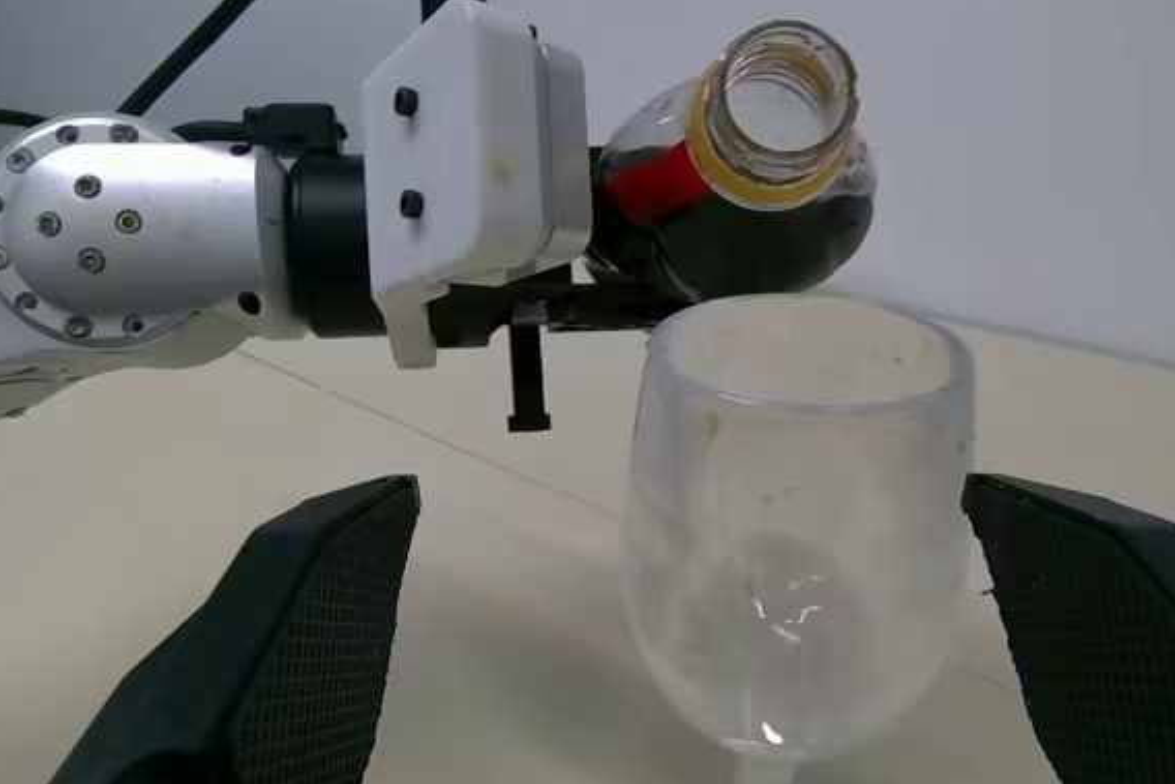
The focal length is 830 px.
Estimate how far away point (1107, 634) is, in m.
0.07
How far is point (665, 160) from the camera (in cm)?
16.8
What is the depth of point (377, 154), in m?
0.16
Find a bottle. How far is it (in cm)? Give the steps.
Position in the image: (735, 185)
Opposite edges: (715, 63), (739, 293)
Apparent size = sqrt((739 - 715)^2 + (293 - 63)^2) = 231 px
True size: about 4.8 cm
Distance from the camera = focal length * true size / apparent size = 830 * 4.8 / 231 = 17.2 cm
